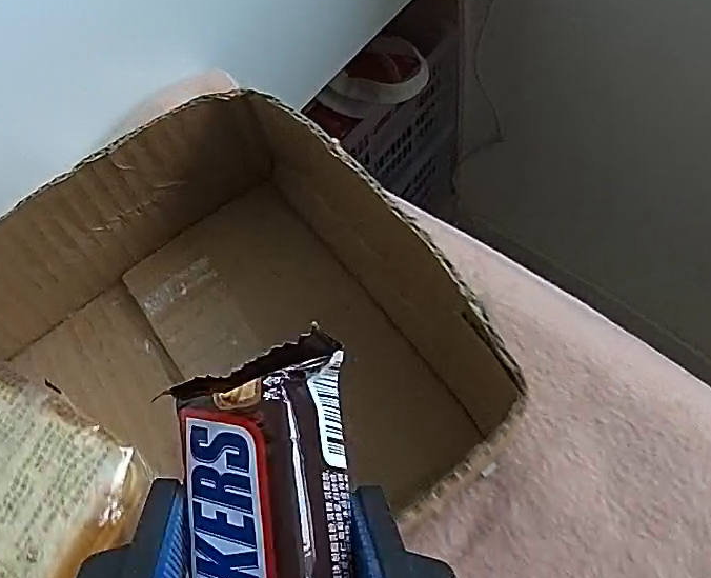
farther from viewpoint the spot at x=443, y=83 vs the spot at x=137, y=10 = The spot at x=443, y=83.
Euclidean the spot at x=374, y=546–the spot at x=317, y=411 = 0.026 m.
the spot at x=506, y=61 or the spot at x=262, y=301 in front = The spot at x=262, y=301.
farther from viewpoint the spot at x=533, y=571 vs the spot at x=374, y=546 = The spot at x=533, y=571.
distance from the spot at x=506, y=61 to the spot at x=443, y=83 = 0.080 m.
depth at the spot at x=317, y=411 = 0.109 m.
